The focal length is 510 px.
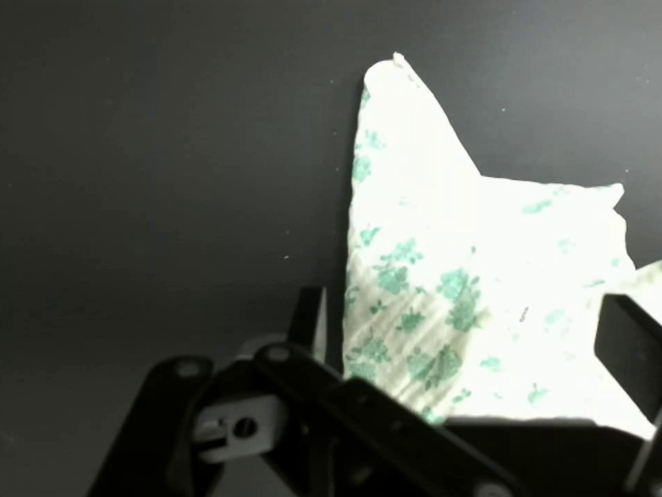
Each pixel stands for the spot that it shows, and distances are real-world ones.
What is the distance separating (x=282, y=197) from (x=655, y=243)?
190mm

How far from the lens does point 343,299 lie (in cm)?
26.7

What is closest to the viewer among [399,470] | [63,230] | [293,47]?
[399,470]

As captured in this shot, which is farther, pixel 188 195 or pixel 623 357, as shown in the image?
pixel 188 195

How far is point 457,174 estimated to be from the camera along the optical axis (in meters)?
0.23

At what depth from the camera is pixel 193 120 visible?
25.8 cm

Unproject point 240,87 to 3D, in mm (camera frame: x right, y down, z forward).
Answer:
(-44, -79, 253)

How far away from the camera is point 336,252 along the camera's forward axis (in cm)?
26.3

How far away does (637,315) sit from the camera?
134 mm

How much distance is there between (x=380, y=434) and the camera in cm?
8.3

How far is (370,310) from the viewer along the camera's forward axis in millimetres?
238

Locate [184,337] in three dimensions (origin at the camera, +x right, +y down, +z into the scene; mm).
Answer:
(-79, 48, 280)

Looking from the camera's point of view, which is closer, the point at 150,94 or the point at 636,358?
the point at 636,358

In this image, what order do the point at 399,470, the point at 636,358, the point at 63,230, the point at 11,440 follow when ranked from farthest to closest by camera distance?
1. the point at 11,440
2. the point at 63,230
3. the point at 636,358
4. the point at 399,470

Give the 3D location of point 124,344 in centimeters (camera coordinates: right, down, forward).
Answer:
(-11.1, 5.2, 28.3)

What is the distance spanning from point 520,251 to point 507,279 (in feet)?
0.06

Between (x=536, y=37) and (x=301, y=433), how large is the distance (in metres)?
0.22

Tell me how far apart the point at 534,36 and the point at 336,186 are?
118mm

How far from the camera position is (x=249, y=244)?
0.875 feet

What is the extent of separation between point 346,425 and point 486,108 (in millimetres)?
198

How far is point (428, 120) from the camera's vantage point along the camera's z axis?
0.24 meters

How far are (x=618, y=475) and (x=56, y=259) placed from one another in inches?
10.92
